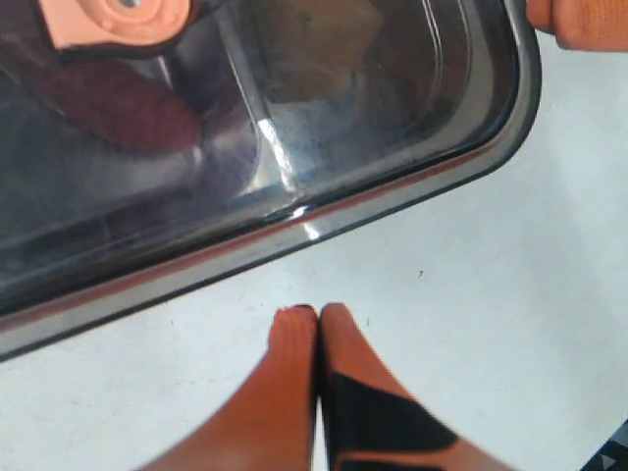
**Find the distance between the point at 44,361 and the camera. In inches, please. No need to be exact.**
Looks like 7 in.

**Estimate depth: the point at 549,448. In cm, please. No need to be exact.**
The depth is 29 cm.

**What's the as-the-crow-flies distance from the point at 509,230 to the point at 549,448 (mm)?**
They're about 131 mm apart.

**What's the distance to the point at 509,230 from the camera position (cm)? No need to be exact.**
The depth is 28 cm.

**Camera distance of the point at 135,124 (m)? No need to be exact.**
That's 0.18 m.

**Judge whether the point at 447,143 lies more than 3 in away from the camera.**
Yep

